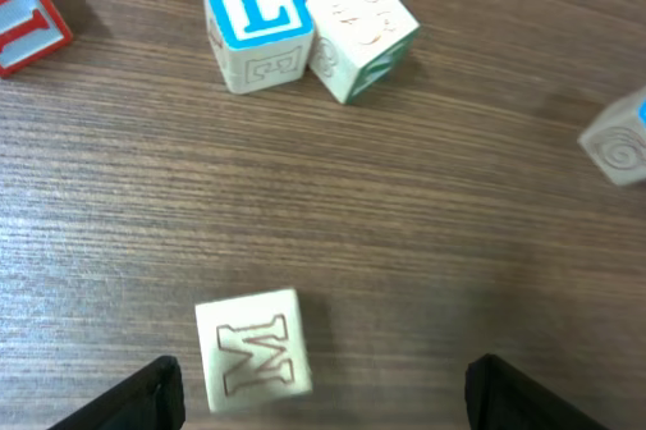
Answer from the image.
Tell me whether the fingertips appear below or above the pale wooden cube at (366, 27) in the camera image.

below

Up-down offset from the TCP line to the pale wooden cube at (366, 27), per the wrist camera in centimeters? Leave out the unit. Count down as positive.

-7.3

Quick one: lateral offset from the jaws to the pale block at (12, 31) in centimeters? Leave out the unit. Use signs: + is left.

+10.4

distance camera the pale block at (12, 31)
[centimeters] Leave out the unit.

13.4

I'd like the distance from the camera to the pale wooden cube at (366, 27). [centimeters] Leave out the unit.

14.6

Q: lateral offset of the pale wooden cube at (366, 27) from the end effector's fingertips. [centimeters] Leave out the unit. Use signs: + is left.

-1.3

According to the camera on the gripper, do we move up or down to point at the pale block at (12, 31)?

up

